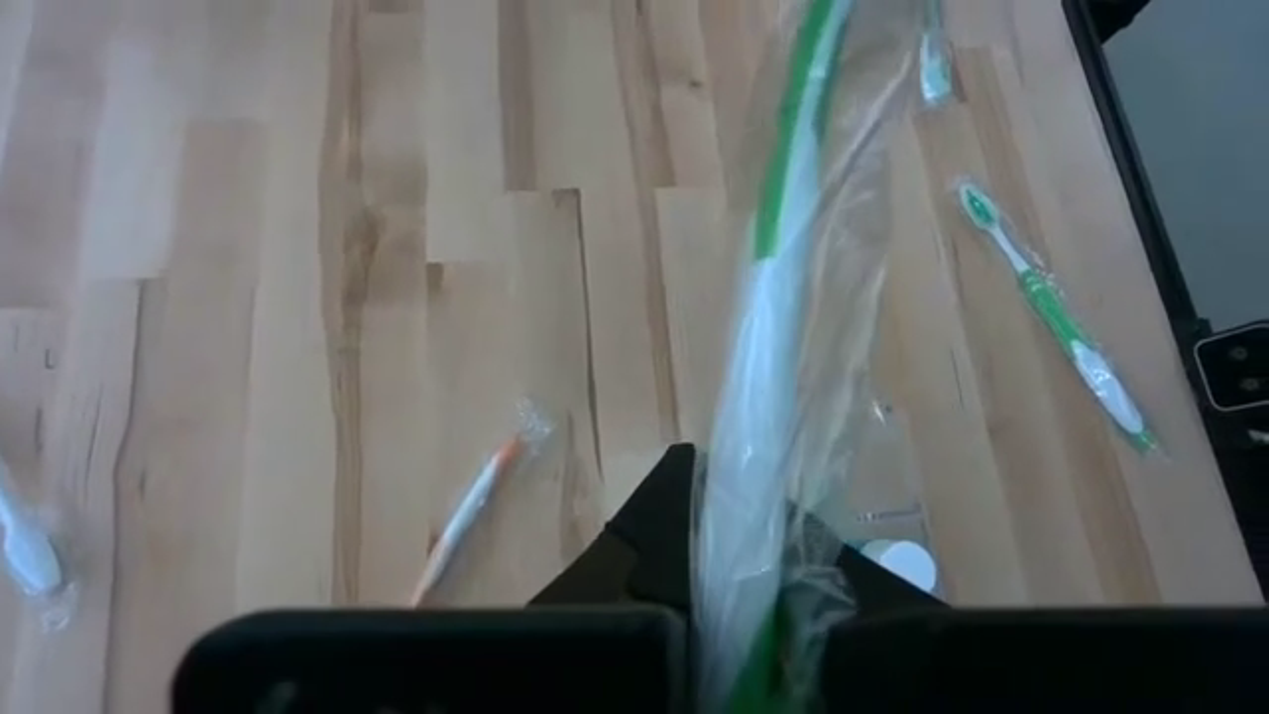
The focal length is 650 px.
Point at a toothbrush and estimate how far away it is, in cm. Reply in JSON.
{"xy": [980, 209], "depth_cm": 39.8}
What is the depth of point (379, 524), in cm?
31.2
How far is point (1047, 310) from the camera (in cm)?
38.5
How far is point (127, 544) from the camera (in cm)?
29.6
